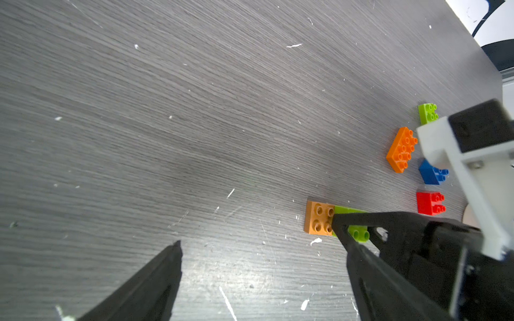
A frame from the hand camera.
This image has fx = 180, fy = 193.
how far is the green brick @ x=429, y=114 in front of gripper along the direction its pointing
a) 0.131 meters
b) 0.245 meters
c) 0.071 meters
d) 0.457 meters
b)
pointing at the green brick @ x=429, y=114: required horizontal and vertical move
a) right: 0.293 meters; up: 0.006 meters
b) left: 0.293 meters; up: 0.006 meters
a)
